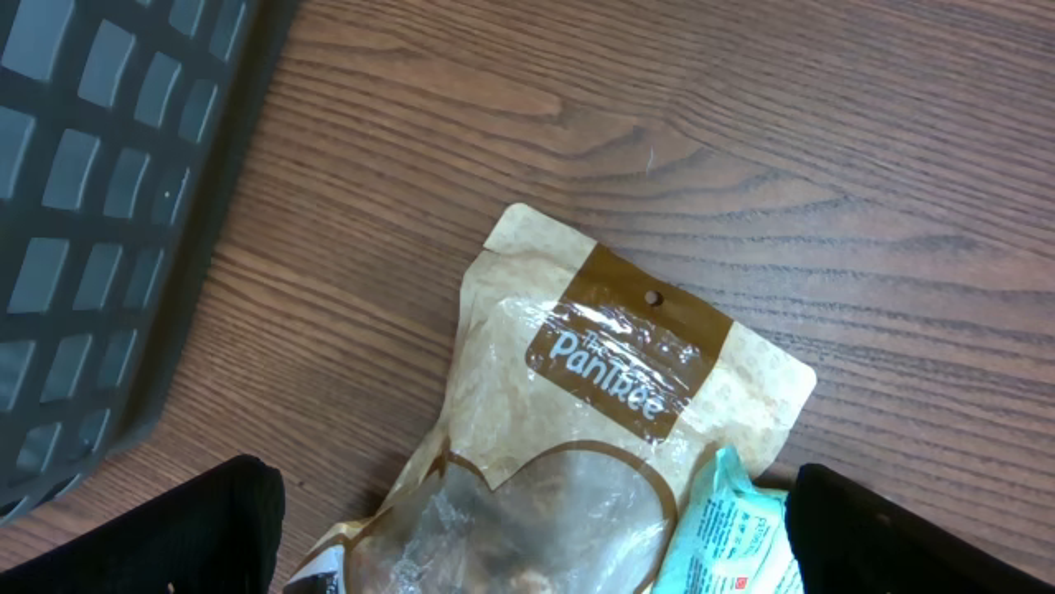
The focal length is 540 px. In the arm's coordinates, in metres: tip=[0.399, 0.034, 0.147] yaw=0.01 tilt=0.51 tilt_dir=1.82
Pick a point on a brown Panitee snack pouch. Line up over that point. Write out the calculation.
Brown Panitee snack pouch: pixel (614, 380)
Spot straight below the gripper: (566, 392)
Offset right in the picture ~ 0.019 m
Offset up in the picture ~ 0.006 m
Picture right, in the arm's axes = (cos(yaw), sin(yaw)) = (cos(0.01), sin(0.01)) = (1.000, 0.010)
Picture up, in the arm's axes = (-sin(yaw), cos(yaw)) = (-0.010, 1.000)
Move = offset right * picture right + offset up * picture up = 0.019 * (1.000, 0.010) + 0.006 * (-0.010, 1.000) = (0.019, 0.006) m
New position = tip + move = (0.399, 0.034) + (0.019, 0.006) = (0.418, 0.040) m
Length of the move = sqrt(0.019**2 + 0.006**2) = 0.01992 m
Already lined up (within 0.02 m)? 0.01992 < 0.02, so yes
